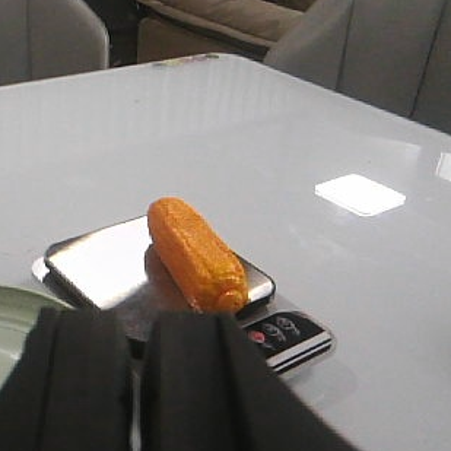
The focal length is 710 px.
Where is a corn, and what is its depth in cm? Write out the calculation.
Pixel: (200, 261)
Edge pixels: (170, 273), (220, 239)
Apparent size = sqrt((220 - 170)**2 + (273 - 239)**2) = 60 px
Real size ~ 4.3 cm
Depth = focal length * real size / apparent size = 710 * 4.3 / 60 = 50.9 cm
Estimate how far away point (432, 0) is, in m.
1.147
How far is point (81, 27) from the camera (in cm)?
125.3
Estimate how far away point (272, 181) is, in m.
0.782
